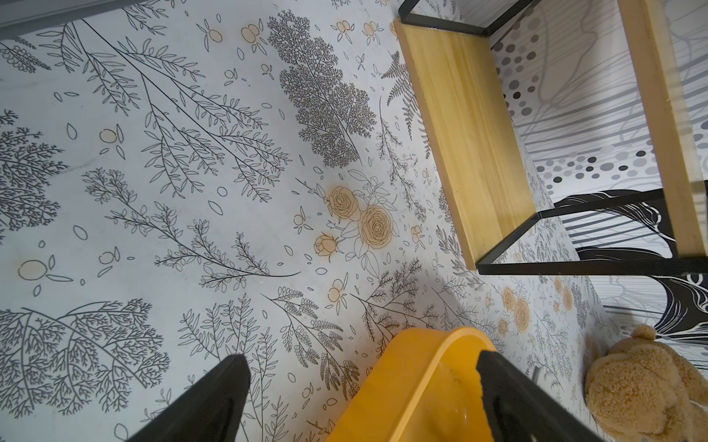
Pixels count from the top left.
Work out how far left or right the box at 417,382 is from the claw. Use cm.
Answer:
Around 3.8 cm right.
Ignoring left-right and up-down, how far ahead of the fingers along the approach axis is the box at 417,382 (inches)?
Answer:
That'd be 1.4 in.
